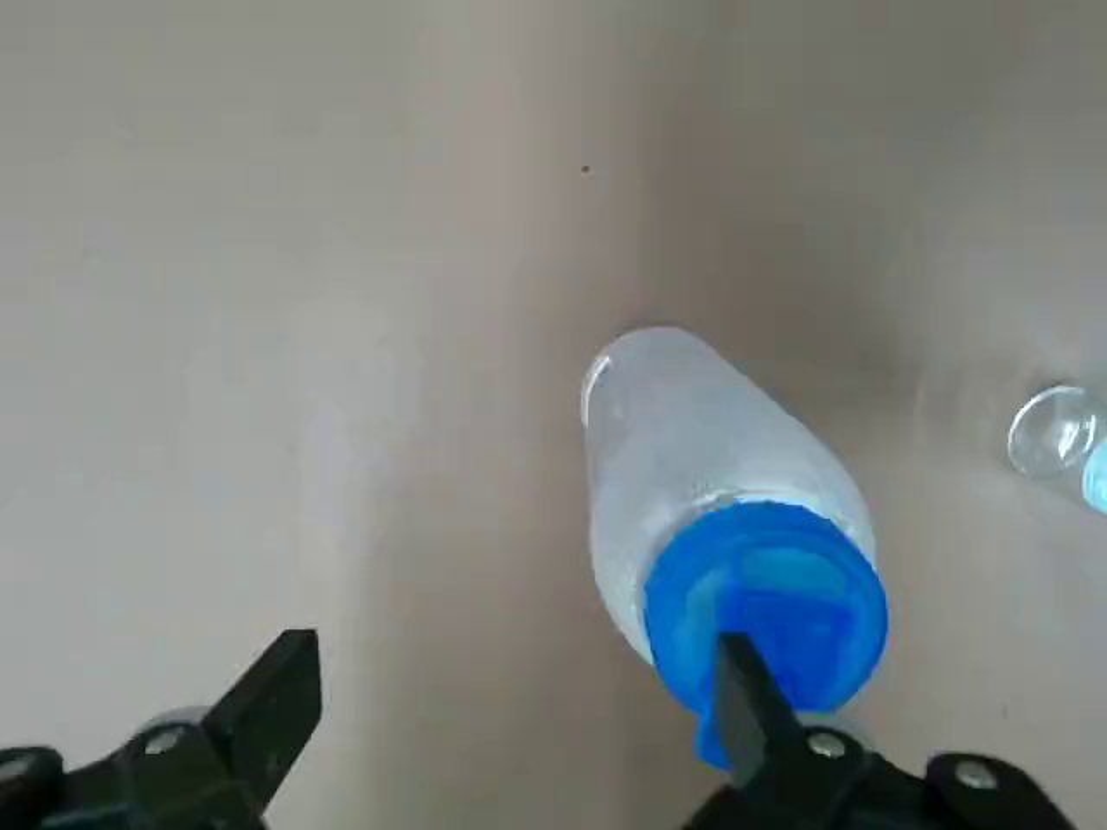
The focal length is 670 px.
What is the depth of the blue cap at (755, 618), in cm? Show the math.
True span ≈ 5.4 cm
Edges: (659, 670), (865, 560)
Span in pixels = √((865 − 659)² + (670 − 560)²) = 234 px
Distance from the camera = focal length × true span ÷ span in pixels = 670 × 5.4 ÷ 234 = 15.5 cm
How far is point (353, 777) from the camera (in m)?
0.476
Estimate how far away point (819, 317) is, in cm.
39.1
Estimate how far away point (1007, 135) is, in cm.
36.3
